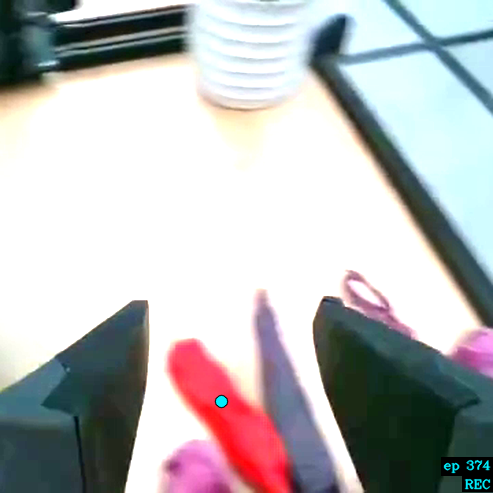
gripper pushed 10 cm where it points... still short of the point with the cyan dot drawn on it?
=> Yes.
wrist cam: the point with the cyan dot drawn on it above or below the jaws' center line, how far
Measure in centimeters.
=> Down 15.2 cm.
